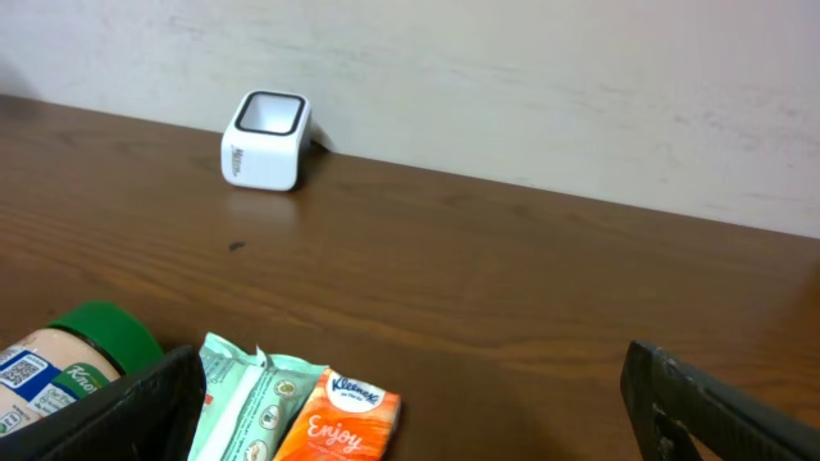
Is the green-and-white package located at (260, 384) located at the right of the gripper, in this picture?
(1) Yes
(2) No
(2) No
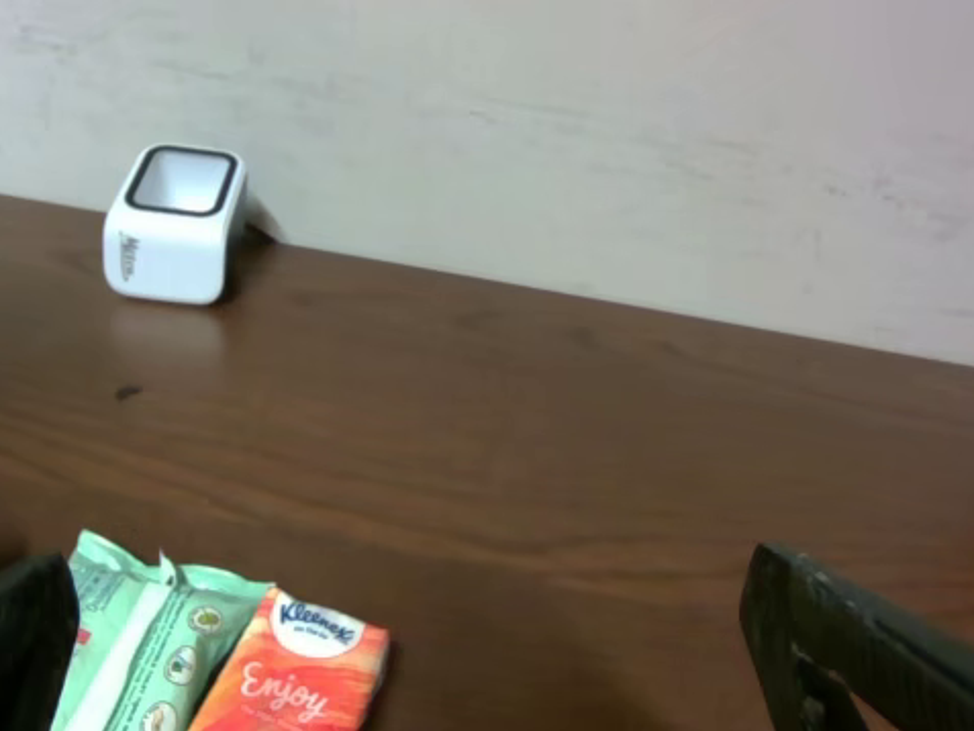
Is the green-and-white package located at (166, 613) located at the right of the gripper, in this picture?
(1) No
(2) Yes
(1) No
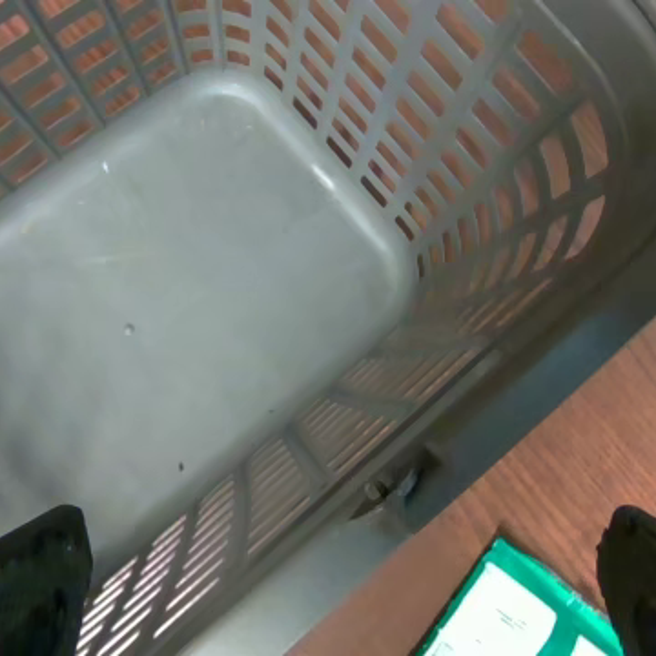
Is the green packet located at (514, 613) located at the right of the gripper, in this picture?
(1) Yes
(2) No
(1) Yes
